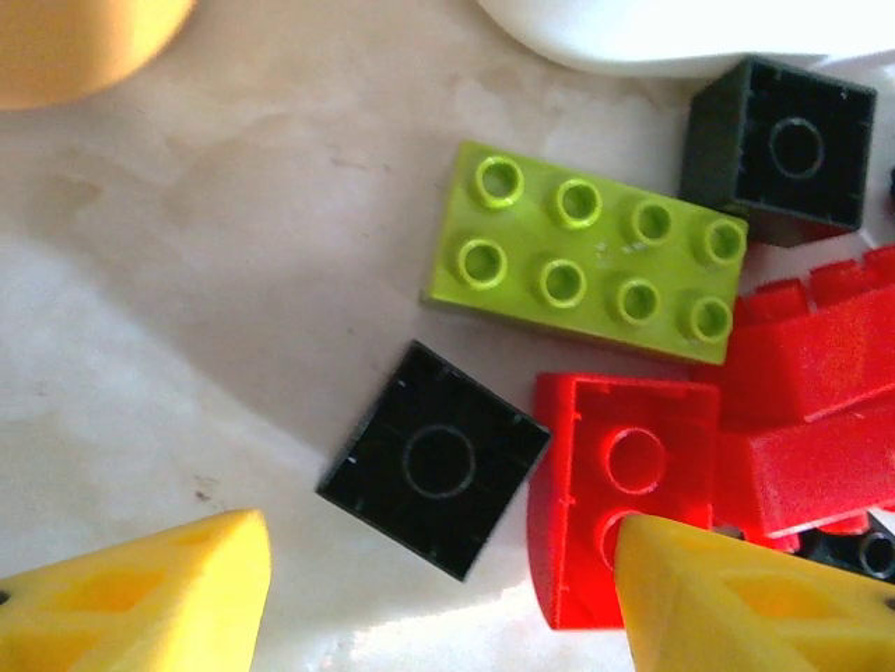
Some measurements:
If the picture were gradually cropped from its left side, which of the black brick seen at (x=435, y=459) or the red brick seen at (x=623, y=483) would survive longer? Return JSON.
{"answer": "the red brick"}
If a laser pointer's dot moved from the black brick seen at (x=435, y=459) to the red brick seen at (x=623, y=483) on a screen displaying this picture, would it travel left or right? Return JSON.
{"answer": "right"}
